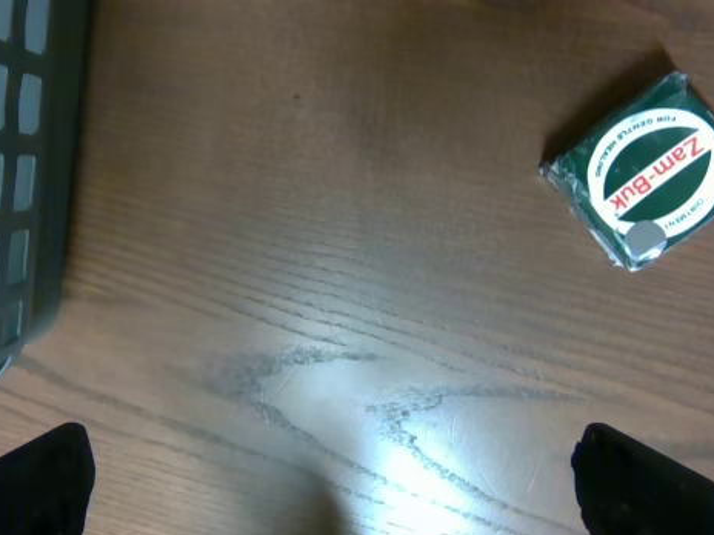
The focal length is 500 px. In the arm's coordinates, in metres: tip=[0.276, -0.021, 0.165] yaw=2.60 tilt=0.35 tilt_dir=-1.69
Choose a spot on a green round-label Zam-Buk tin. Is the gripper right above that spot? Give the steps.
Green round-label Zam-Buk tin: at (657, 171)
Spot straight below the gripper: (374, 294)
Error right in the image ~ 0.122 m
Error up in the image ~ 0.064 m
Image right, in the arm's axes = (cos(yaw), sin(yaw)) = (cos(2.60), sin(2.60)) = (-0.857, 0.516)
Image up, in the arm's axes = (-sin(yaw), cos(yaw)) = (-0.516, -0.857)
Move = error right * image right + error up * image up = 0.122 * (-0.857, 0.516) + 0.064 * (-0.516, -0.857) = (-0.138, 0.008) m
Goal = tip + move = (0.276, -0.021) + (-0.138, 0.008) = (0.138, -0.013) m
Distance to move = sqrt((-0.138)**2 + 0.008**2) = 0.138 m
Lined up (within 0.02 m)? 0.138 >= 0.02, so no
